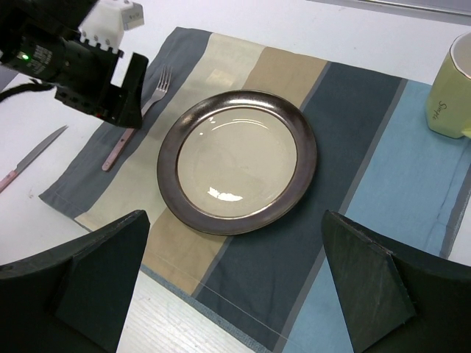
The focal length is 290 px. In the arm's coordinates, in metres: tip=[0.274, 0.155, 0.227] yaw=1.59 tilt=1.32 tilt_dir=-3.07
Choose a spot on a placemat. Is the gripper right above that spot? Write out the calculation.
Placemat: pixel (396, 176)
Where the gripper would land: (275, 274)
Offset right in the image ≈ 0.158 m
Offset up in the image ≈ 0.112 m
Image right, in the arm's axes = (cos(yaw), sin(yaw)) = (cos(1.59), sin(1.59)) = (-0.019, 1.000)
Image up, in the arm's axes = (-sin(yaw), cos(yaw)) = (-1.000, -0.019)
Move = offset right × image right + offset up × image up = 0.158 × (-0.019, 1.000) + 0.112 × (-1.000, -0.019) = (-0.115, 0.156) m
Target = tip + move = (0.274, 0.155) + (-0.115, 0.156) = (0.159, 0.311) m
Distance to move = √((-0.115)² + 0.156²) = 0.194 m
Lined up (within 0.02 m)? 0.194 ≥ 0.02, so no
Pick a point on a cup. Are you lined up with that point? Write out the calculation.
Cup: pixel (449, 102)
Where the gripper would land: (275, 274)
Offset right in the image ≈ 0.211 m
Offset up in the image ≈ 0.170 m
Image right, in the arm's axes = (cos(yaw), sin(yaw)) = (cos(1.59), sin(1.59)) = (-0.019, 1.000)
Image up, in the arm's axes = (-sin(yaw), cos(yaw)) = (-1.000, -0.019)
Move = offset right × image right + offset up × image up = 0.211 × (-0.019, 1.000) + 0.170 × (-1.000, -0.019) = (-0.174, 0.208) m
Target = tip + move = (0.274, 0.155) + (-0.174, 0.208) = (0.100, 0.363) m
Distance to move = √((-0.174)² + 0.208²) = 0.271 m
Lined up (within 0.02 m)? 0.271 ≥ 0.02, so no
